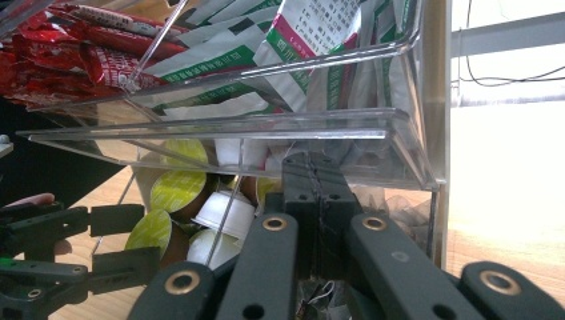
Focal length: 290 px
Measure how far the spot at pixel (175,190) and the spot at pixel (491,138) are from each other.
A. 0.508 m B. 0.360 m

B

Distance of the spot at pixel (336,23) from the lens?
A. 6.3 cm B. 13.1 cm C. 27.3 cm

B

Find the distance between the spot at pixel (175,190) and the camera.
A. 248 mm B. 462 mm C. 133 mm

A

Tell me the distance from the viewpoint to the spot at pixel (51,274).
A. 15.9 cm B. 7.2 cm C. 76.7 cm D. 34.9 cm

A

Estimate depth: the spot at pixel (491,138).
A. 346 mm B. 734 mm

A

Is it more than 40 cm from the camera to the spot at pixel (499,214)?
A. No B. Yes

A

